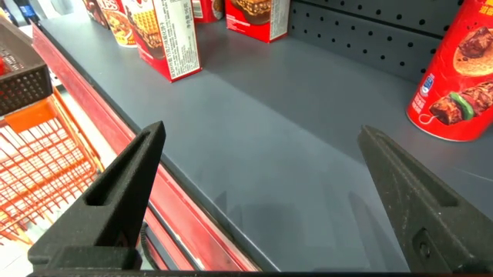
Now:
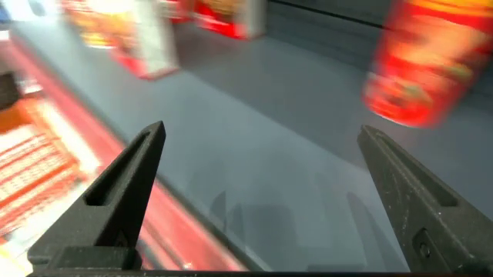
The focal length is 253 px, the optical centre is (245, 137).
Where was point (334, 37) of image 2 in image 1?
[365, 41]
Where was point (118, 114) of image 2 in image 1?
[137, 115]
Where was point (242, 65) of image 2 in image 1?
[266, 67]
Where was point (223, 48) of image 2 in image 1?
[246, 50]
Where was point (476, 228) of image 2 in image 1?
on the gripper
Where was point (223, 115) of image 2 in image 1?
[246, 120]
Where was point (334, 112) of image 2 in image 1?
[365, 123]
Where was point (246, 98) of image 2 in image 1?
[270, 103]
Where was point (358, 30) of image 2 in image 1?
[393, 34]
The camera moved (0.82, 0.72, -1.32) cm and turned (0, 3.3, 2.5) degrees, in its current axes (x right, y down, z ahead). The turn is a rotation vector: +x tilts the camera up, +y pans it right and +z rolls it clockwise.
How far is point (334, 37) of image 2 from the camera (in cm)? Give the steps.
Match in image 1: (365, 41)
Lens distortion: small
With the camera's turn undone = (365, 41) rotated by (0, -3.3, -2.5) degrees = (343, 39)
Shift in x = 343 - 334 = 9 px, too small to triangulate
Depth ≈ 34.3 cm
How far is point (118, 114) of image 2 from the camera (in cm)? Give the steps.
Match in image 1: (137, 115)
Lens distortion: small
With the camera's turn undone = (137, 115) rotated by (0, -3.3, -2.5) degrees = (118, 120)
Shift in y = 120 - 114 = 6 px, too small to triangulate
Depth ≈ 26.5 cm
